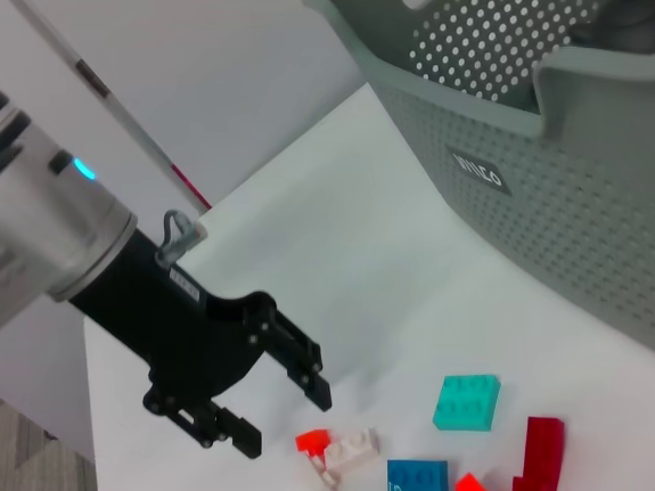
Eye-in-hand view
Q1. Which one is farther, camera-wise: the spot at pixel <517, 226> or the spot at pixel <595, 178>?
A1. the spot at pixel <517, 226>

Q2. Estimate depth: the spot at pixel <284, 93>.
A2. 79.3 cm

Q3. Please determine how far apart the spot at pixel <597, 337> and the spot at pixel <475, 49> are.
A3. 25.1 cm

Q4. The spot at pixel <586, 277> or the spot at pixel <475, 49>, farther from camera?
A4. the spot at pixel <475, 49>

